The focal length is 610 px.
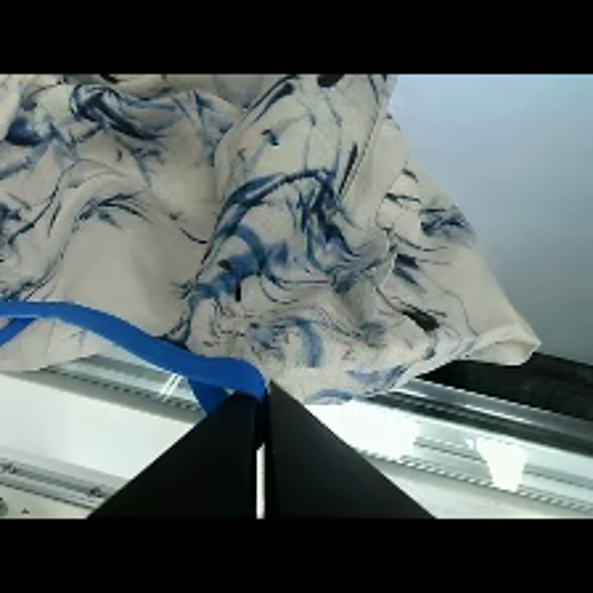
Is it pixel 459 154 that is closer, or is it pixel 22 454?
pixel 459 154

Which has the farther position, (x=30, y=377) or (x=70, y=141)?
(x=30, y=377)

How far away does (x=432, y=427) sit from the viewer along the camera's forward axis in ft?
1.374

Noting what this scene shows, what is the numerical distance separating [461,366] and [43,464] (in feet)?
1.079

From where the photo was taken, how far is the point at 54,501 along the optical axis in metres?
0.480

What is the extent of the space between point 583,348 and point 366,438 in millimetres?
151

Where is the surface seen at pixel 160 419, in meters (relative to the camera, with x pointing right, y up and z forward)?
(-0.072, -0.068, 0.456)

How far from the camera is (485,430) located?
0.411 metres

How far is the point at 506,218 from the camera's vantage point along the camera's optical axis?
0.362m

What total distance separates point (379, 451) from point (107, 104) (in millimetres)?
287

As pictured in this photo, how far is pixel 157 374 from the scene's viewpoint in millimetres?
452

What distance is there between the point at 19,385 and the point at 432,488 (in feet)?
1.036

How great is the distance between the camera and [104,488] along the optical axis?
19.05 inches

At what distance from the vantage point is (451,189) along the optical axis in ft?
1.189

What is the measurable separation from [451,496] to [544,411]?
8.5cm

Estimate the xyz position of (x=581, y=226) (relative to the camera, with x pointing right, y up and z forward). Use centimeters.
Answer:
(18.9, 6.0, 35.7)

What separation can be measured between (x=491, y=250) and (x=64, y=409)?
1.069ft

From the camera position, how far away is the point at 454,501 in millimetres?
420

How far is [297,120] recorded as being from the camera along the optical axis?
0.284 m

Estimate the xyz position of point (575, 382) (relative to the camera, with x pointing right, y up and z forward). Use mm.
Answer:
(203, -34, 389)
